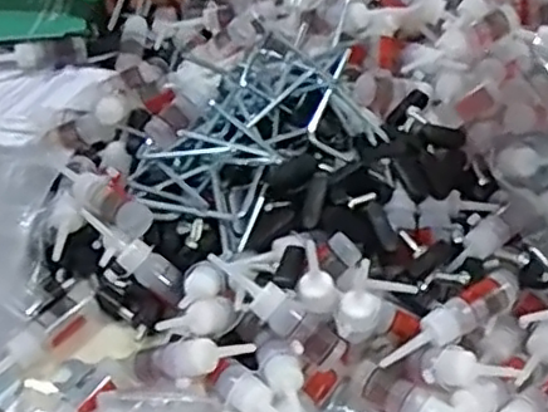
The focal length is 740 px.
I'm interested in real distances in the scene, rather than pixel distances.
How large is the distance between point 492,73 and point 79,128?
14.42 inches

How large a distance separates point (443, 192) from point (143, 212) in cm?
23.2

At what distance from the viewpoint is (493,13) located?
68.2 centimetres

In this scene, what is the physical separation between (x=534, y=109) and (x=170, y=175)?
12.85 inches

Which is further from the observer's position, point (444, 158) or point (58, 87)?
point (58, 87)

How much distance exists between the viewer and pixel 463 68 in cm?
66.5

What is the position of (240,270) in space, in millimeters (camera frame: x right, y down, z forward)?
(-25, 48, 552)

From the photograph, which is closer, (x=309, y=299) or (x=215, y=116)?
(x=309, y=299)

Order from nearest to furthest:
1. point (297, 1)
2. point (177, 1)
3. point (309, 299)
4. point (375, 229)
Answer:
point (309, 299) < point (375, 229) < point (297, 1) < point (177, 1)

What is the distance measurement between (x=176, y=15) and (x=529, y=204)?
0.449m

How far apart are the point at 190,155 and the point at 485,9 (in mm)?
304

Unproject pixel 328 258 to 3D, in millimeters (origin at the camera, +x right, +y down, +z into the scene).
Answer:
(40, 38, 544)

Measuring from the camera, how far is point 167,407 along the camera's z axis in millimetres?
494

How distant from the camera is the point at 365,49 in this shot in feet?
2.237

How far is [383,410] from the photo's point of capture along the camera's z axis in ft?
1.666

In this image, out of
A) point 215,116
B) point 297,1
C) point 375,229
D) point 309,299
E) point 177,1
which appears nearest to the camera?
point 309,299

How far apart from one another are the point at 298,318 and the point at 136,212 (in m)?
0.152

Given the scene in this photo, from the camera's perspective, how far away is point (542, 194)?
24.25 inches

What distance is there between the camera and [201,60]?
2.241 ft

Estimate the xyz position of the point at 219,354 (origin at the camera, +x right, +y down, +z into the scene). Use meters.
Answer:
(-0.036, 0.099, 0.494)

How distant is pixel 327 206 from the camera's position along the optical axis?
0.567 m

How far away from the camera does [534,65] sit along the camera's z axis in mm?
670

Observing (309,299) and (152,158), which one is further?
(152,158)
